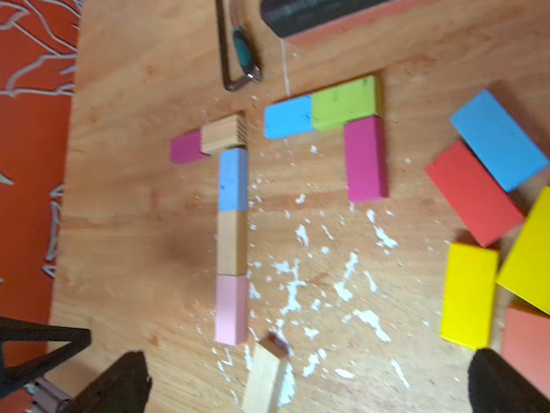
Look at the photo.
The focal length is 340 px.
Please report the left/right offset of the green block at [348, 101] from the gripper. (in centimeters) 2.9 cm to the right
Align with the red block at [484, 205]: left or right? Right
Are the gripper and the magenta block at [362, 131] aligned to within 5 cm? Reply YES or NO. YES
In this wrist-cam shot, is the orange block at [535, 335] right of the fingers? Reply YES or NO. YES
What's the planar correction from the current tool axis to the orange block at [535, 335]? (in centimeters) 12.5 cm to the right, 7.3 cm down
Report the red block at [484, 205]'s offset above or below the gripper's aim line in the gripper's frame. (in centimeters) 2.4 cm down
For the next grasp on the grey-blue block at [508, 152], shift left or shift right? Right
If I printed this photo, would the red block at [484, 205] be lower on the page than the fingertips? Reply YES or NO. NO
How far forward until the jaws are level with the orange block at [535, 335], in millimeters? 72 mm
